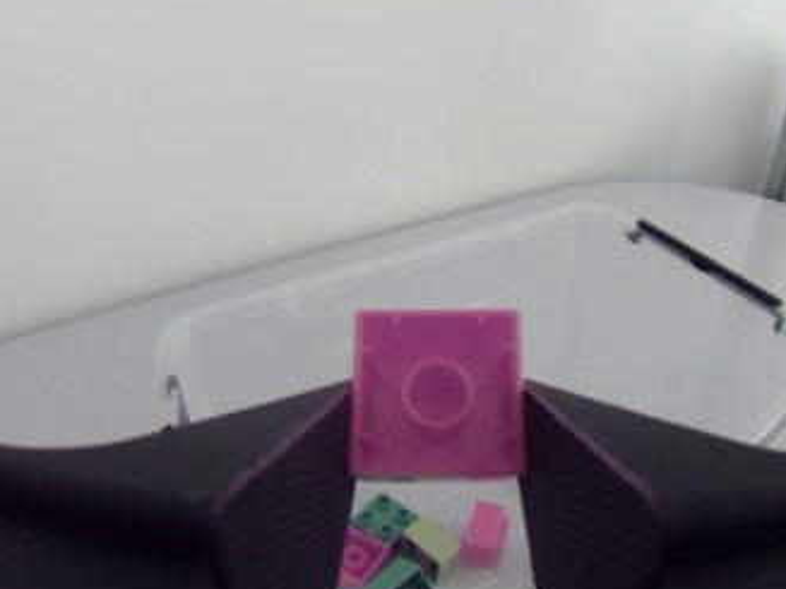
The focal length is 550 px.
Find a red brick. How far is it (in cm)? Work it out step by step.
Location: (438, 390)
Edge pixels: (436, 311), (436, 477)
Size in pixels = 477 - 311 = 166 px
Real size: about 3.1 cm
Depth = focal length * real size / size in pixels = 550 * 3.1 / 166 = 10.3 cm
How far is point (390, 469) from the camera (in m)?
0.093
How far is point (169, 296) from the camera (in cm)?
52.9
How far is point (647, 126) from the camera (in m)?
0.899
